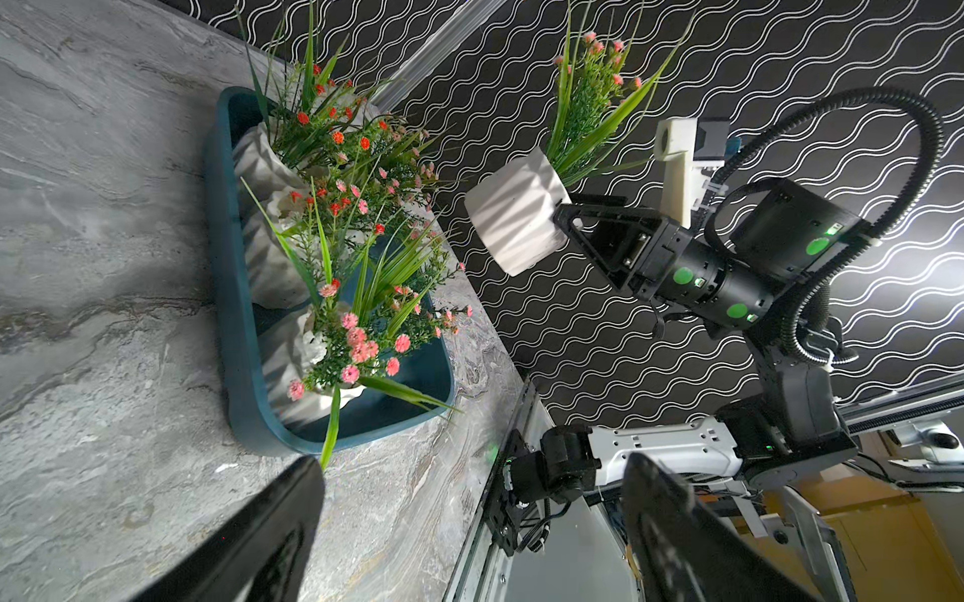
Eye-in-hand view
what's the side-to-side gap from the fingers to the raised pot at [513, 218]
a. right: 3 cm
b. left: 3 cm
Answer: a.
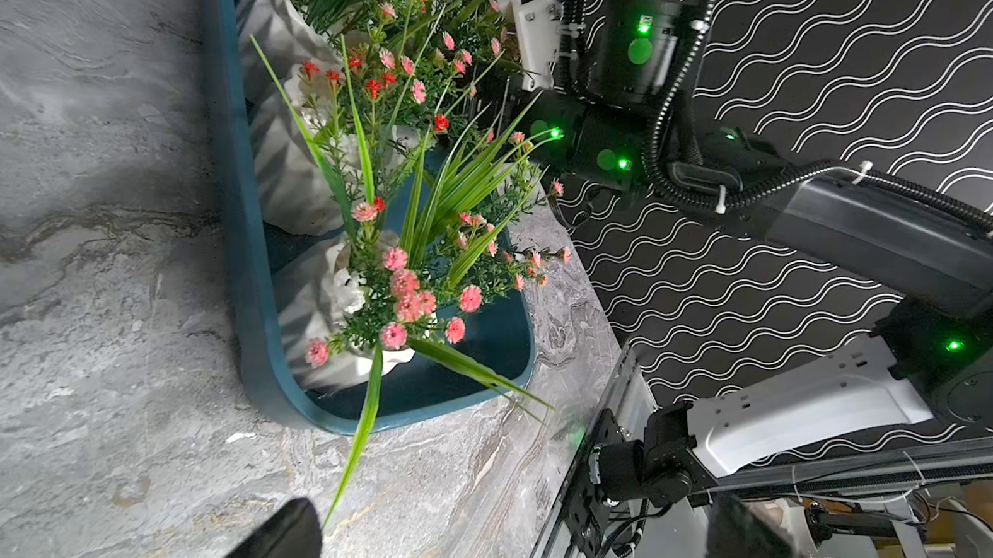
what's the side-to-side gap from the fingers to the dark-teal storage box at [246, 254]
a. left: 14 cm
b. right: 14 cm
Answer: a.
